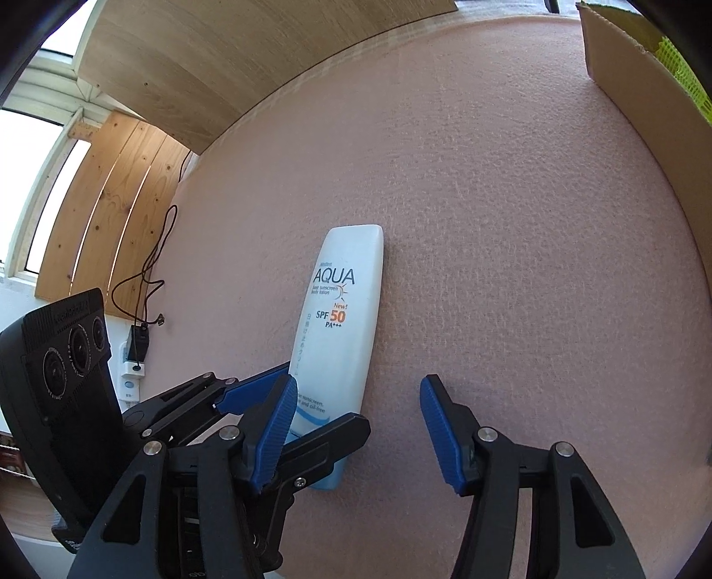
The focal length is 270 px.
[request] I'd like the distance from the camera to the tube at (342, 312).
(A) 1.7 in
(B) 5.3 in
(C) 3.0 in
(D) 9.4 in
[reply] (B) 5.3 in
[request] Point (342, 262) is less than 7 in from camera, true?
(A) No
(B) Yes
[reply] (B) Yes
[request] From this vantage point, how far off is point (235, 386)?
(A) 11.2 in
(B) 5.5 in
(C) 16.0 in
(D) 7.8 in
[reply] (B) 5.5 in
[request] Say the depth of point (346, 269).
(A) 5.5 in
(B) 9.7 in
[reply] (A) 5.5 in
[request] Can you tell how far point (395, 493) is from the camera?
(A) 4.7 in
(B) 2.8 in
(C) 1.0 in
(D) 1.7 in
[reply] (A) 4.7 in
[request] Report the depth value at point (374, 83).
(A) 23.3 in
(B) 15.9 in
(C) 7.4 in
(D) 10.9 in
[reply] (C) 7.4 in
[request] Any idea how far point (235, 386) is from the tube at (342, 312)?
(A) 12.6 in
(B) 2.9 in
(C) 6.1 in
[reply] (B) 2.9 in
